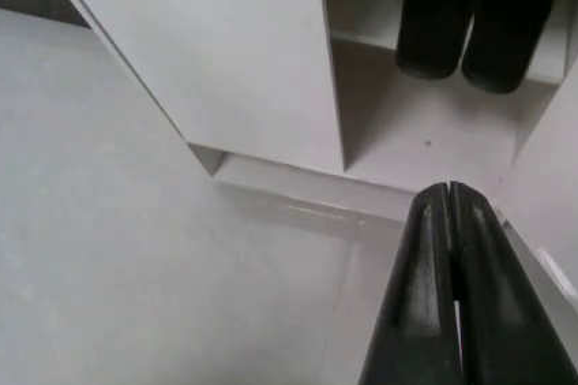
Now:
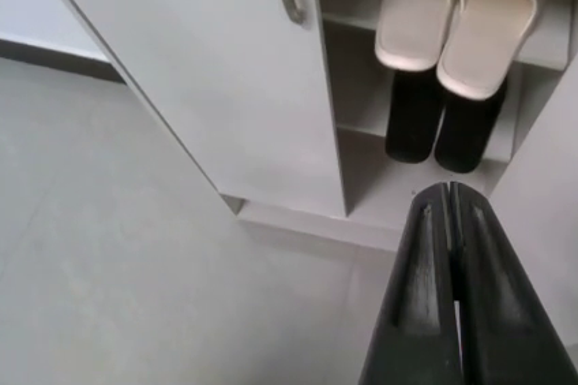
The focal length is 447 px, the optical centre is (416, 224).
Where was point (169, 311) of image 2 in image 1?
[127, 290]
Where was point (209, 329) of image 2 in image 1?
[175, 312]
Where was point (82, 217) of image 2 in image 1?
[29, 179]
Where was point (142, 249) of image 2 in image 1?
[98, 216]
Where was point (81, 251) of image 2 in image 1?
[24, 219]
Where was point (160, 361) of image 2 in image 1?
[113, 350]
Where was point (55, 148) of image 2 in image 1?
[1, 100]
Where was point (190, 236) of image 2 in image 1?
[156, 202]
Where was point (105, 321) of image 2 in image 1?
[48, 301]
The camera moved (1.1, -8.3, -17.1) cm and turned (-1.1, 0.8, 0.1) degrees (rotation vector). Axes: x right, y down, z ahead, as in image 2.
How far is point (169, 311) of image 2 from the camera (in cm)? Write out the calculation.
Match in image 1: (127, 290)
Lens distortion: small
With the camera's turn undone = (127, 290) rotated by (1.1, -0.8, -0.1) degrees = (119, 282)
Shift in x = 119 - 169 = -50 px
Pixels from centre = 119 - 416 = -297 px
Depth = (focal length · move right - pixels from centre · move ahead) / shift = (447 · 1.1 - (-297) · (-17.1)) / (-50) = (491.7 - 5078.7) / (-50) = -4587 / (-50) = 91.7 cm
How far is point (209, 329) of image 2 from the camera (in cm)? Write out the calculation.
Match in image 1: (175, 312)
Lens distortion: small
With the camera's turn undone = (175, 312) rotated by (1.1, -0.8, -0.1) degrees = (168, 304)
Shift in x = 168 - 209 = -41 px
Pixels from centre = 168 - 416 = -248 px
Depth = (focal length · move right - pixels from centre · move ahead) / shift = (447 · 1.1 - (-248) · (-17.1)) / (-41) = (491.7 - 4240.8) / (-41) = -3749.1 / (-41) = 91.4 cm
